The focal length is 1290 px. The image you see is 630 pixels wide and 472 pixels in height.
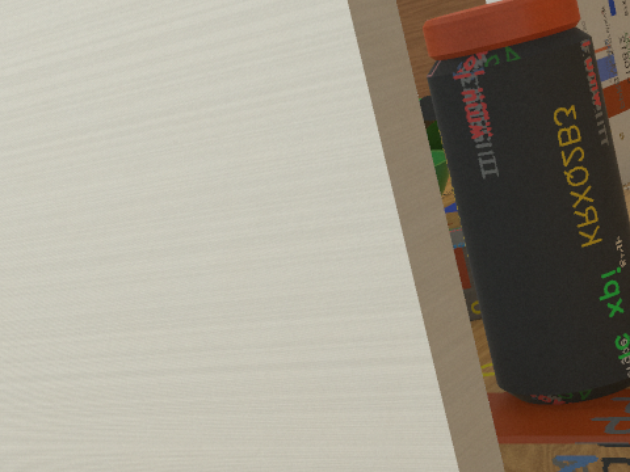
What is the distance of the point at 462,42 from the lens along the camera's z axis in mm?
460

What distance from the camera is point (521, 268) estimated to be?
46.9cm

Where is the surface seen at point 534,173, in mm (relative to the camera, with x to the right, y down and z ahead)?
(78, -22, 460)

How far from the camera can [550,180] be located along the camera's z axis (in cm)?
46.0

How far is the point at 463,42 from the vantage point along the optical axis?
0.460 m

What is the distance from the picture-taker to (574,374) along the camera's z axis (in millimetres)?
472

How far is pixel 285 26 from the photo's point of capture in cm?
29.5

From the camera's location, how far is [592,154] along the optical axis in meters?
0.465

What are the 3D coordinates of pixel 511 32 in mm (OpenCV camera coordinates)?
(68, -71, 454)

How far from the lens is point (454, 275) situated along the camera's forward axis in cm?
30.9

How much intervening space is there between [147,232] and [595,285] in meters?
0.196

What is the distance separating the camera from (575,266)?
0.465 meters

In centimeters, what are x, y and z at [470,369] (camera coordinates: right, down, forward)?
(3.7, 3.2, 31.1)
